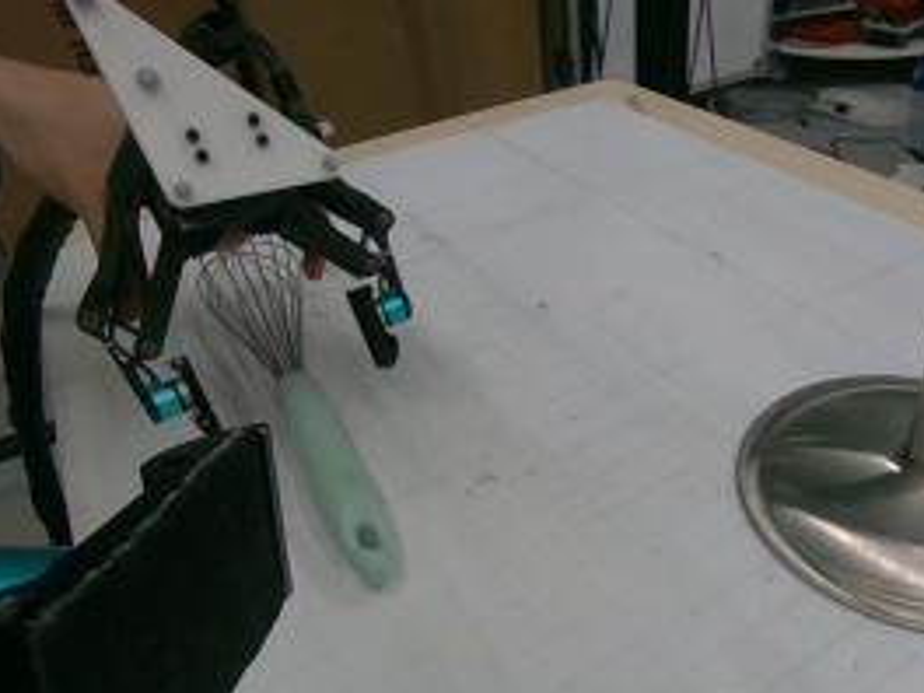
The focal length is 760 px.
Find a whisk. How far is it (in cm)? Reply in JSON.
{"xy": [250, 281], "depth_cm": 49.0}
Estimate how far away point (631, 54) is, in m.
1.69
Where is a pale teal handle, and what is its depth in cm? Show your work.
Position in the image: (348, 502)
Edge pixels: (310, 492), (367, 464)
Span in pixels = √((367 − 310)² + (492 − 464)²) = 64 px
True span ≈ 2.6 cm
Distance = focal length × true span / span in pixels = 760 × 2.6 / 64 = 30.9 cm
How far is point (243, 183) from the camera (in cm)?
28.3
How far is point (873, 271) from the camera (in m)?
0.45
